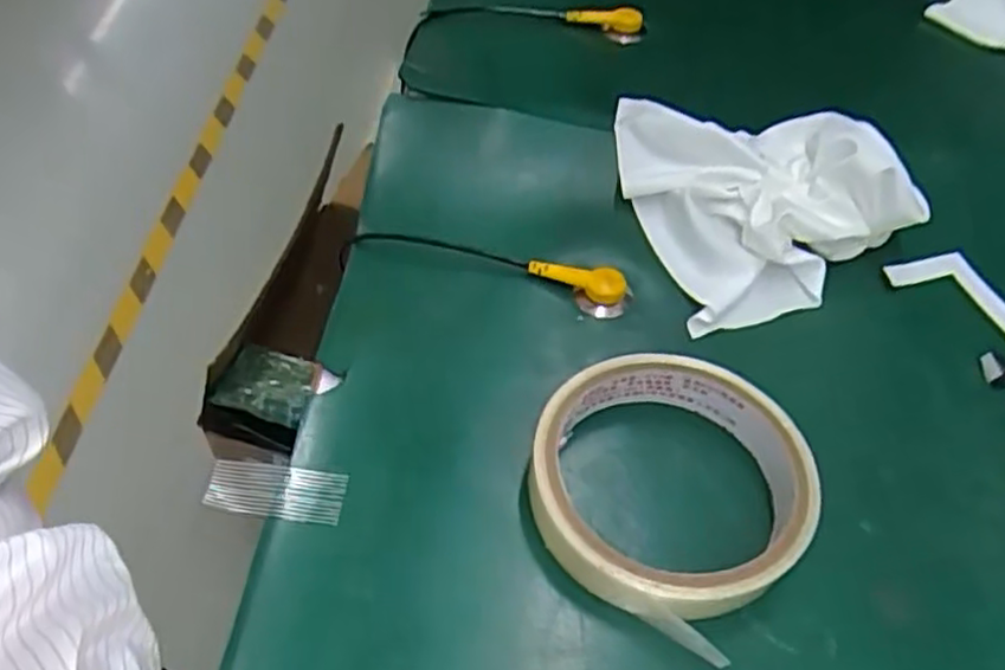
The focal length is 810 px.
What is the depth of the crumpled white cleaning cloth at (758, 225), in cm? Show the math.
Endpoints: (623, 197), (926, 199)
True span ≈ 13.2 cm
Span in the image = √((926 − 623)² + (199 − 197)²) = 303 px
Depth = focal length × true span / span in the image = 810 × 13.2 / 303 = 35.3 cm
